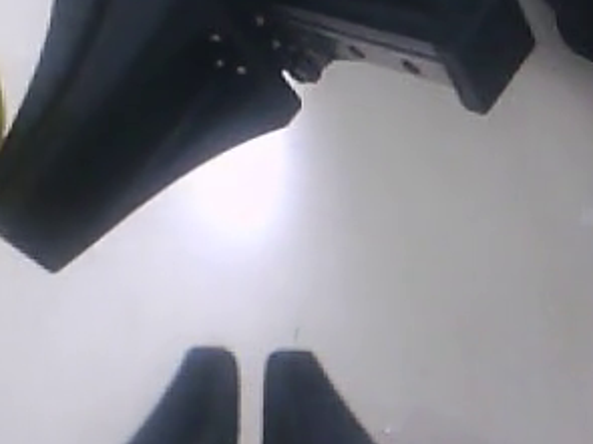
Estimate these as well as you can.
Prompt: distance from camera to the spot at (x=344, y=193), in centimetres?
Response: 50.2 cm

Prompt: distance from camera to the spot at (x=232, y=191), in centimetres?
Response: 49.4 cm

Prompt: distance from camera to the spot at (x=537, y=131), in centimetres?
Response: 57.9 cm

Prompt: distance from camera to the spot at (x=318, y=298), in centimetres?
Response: 42.6 cm

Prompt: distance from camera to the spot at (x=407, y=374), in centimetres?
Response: 38.9 cm

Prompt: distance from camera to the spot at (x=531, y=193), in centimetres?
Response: 51.7 cm

